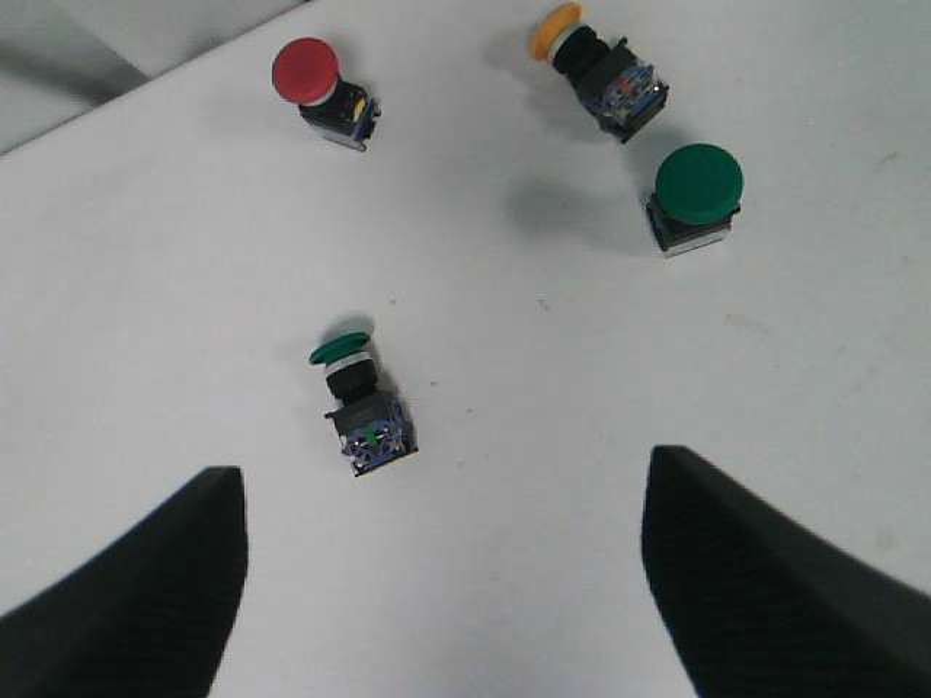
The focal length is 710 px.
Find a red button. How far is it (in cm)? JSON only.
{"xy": [306, 69], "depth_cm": 39.4}
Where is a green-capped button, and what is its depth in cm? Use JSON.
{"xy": [700, 181], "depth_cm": 33.2}
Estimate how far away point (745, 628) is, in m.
0.08
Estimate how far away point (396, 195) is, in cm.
45.0
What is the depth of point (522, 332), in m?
0.42
